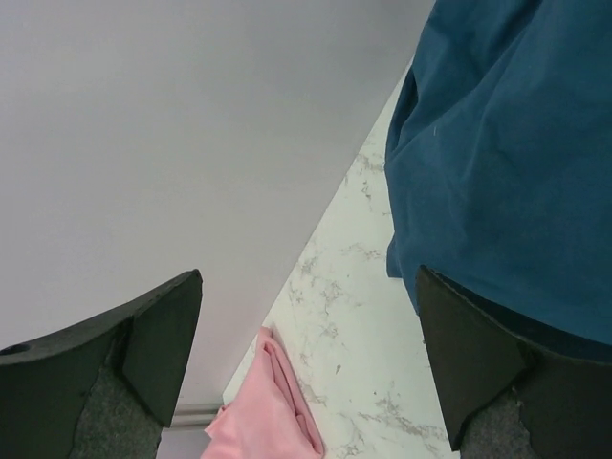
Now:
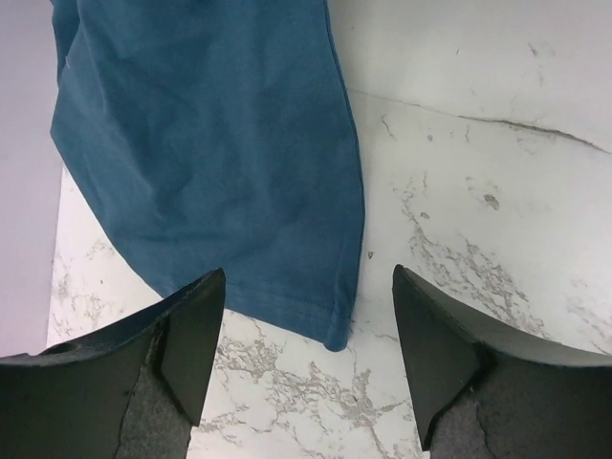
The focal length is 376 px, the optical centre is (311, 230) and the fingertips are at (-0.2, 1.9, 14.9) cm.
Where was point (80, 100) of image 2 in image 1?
[435, 160]
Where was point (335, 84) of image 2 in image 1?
out of view
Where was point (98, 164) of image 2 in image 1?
[421, 204]
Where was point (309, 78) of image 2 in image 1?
out of view
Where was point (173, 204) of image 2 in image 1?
[473, 252]
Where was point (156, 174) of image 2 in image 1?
[473, 229]
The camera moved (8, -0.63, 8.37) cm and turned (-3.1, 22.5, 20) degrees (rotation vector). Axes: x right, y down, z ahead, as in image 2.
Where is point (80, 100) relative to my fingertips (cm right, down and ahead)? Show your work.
Same point in image 1: (435, 160)
Lens distortion: small
Without the rotation = (435, 160) rotated by (3.1, -22.5, -20) degrees = (253, 130)
Shift in x = 253 − 80 = 173 px
Pixels from centre = 253 − 311 = -58 px
Depth = (focal length × move right − pixels from centre × move ahead) / shift = (376 × 8 − (-58) × 8.37) / 173 = (3008 − (-485.46)) / 173 = 3493.46 / 173 = 20.2 cm
Right of the camera ≈ -12.6 cm
Down from the camera ≈ -7.1 cm
Offset = (right, down, depth) − fingertips = (-12.6, -7.1, 20.2) − (-0.2, 1.9, 14.9) = (-12.4, -9.0, 5.3) cm
If I closed now, would that point be between the fingertips? no
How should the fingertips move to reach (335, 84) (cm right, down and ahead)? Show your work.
Same point in image 1: out of view, so can't triangulate
Depth by eye ≈ 16.6 cm
Right of the camera = (x − centre x) × depth / focal length = (335 − 311) × 16.6 / 376 = 1.1 cm
Down from the camera = (y − centre y) × depth / focal length = (84 − 230) × 16.6 / 376 = -6.4 cm
Offset = (right, down, depth) − fingertips = (1.1, -6.4, 16.6) − (-0.2, 1.9, 14.9) = (1.3, -8.3, 1.7) cm
If I closed now, would that point be between the fingertips? no
